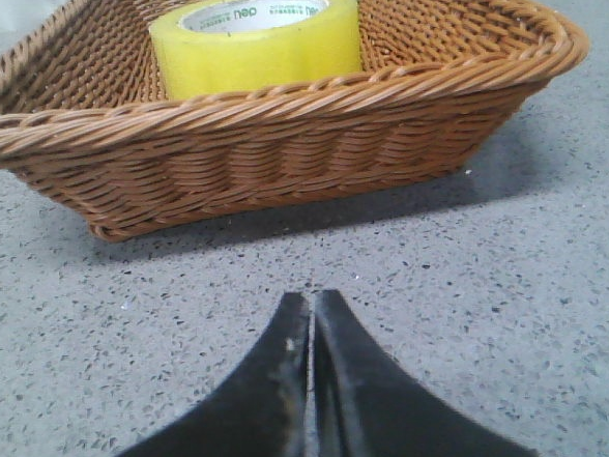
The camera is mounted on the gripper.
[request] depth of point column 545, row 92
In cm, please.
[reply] About 30.3 cm.
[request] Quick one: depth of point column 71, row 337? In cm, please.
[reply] About 18.7 cm.
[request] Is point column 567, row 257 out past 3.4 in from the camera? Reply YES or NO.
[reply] YES.
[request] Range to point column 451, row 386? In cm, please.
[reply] About 15.5 cm.
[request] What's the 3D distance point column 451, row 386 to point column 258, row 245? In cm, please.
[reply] About 9.7 cm.
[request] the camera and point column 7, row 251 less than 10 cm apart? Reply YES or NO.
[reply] NO.
